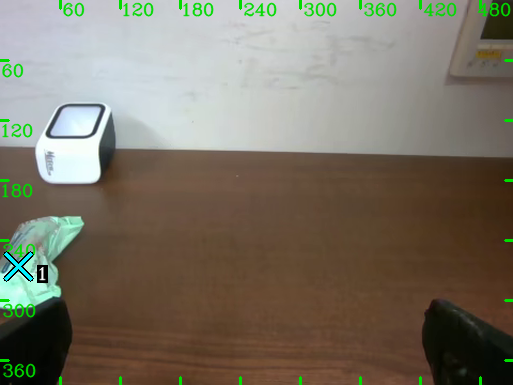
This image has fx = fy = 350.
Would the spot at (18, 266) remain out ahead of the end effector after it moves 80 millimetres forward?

Yes.

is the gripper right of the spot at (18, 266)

Yes.

